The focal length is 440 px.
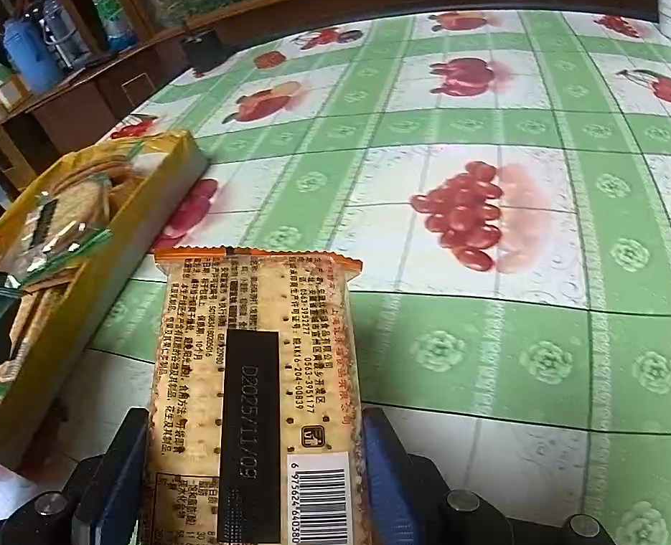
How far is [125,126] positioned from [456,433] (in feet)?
1.757

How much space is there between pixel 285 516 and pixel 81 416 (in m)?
0.171

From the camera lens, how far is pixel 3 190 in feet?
3.168

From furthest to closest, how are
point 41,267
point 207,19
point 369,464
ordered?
1. point 207,19
2. point 41,267
3. point 369,464

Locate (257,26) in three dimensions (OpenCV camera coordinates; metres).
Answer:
(-0.203, -0.755, 1.184)

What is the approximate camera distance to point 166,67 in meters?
1.348

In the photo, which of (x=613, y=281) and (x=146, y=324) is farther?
(x=146, y=324)

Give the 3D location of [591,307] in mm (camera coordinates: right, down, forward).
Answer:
(118, 13, 176)

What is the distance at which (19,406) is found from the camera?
0.188m

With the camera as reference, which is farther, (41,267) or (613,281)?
(41,267)

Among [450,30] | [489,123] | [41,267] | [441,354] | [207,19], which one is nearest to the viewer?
[441,354]

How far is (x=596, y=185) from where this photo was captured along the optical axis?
0.749ft

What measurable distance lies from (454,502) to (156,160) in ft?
1.156

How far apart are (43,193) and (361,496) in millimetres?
318

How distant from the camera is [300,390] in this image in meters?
0.112

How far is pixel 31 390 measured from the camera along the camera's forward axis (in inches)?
7.76

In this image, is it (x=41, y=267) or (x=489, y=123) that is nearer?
(x=41, y=267)

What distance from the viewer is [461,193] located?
9.80 inches

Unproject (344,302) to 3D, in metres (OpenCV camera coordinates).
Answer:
(0.003, 0.009, 0.132)

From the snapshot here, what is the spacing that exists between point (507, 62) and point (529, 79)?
0.045 metres

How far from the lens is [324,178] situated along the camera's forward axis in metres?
0.297

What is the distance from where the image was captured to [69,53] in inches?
52.66

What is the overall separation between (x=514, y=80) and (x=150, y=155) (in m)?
0.325
